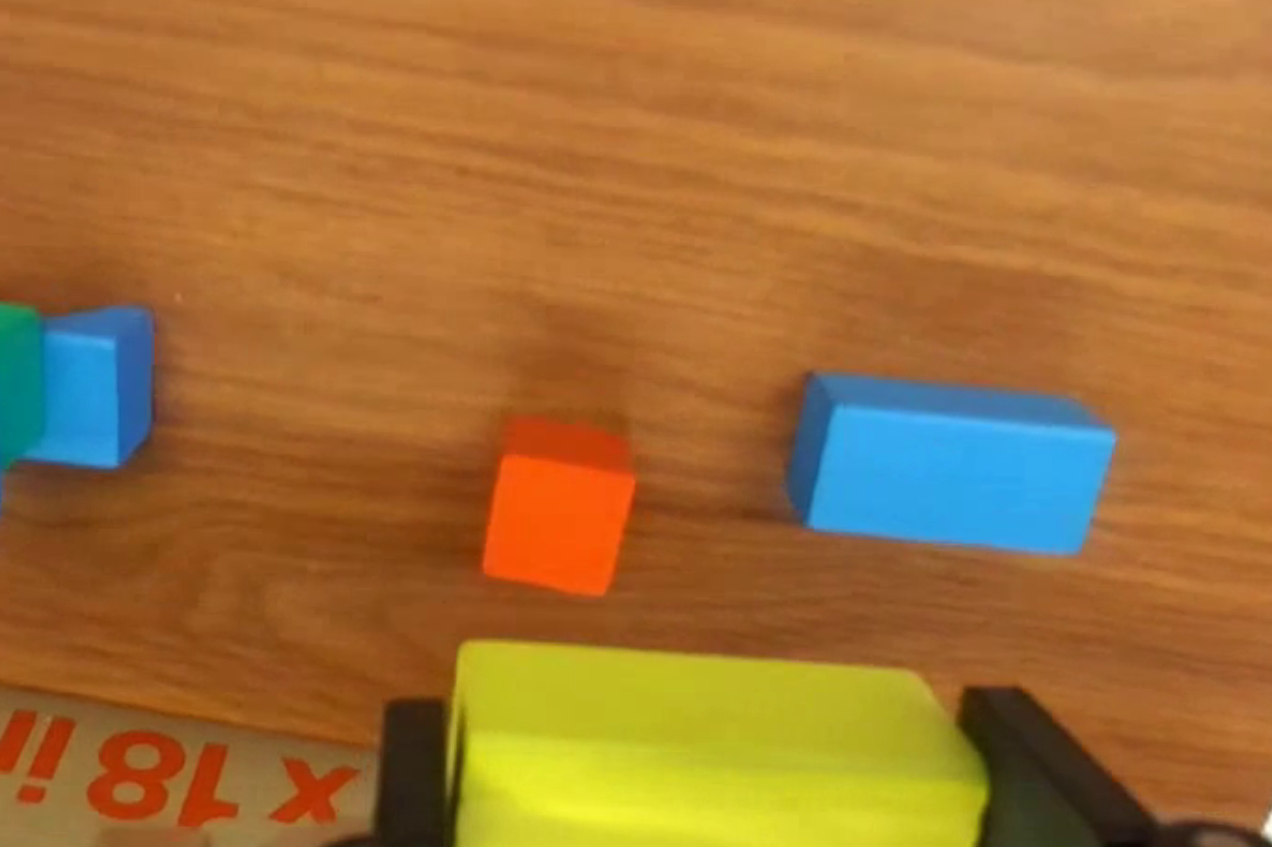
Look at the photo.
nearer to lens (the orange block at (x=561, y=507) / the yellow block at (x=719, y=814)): yellow block
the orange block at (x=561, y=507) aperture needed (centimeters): 3.0
